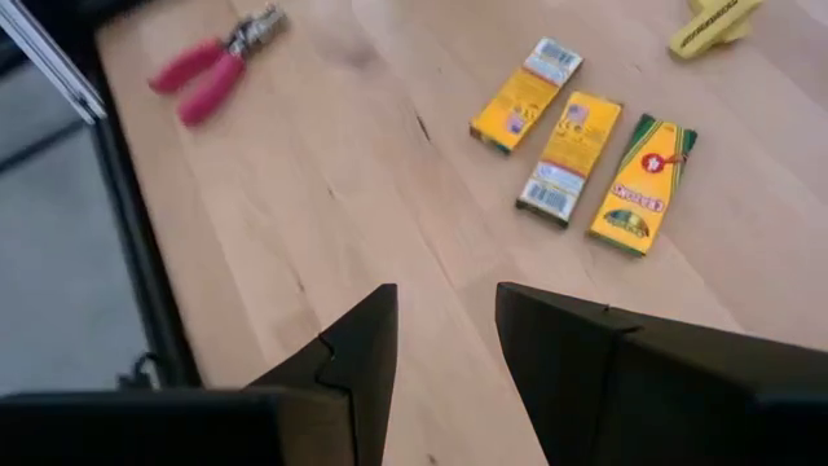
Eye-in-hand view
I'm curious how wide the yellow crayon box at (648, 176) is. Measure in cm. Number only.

3.8

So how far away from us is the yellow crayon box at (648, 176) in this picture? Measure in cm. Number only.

28.3

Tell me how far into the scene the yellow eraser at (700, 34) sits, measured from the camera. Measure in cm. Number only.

30.7

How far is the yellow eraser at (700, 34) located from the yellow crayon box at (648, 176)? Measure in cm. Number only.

12.3

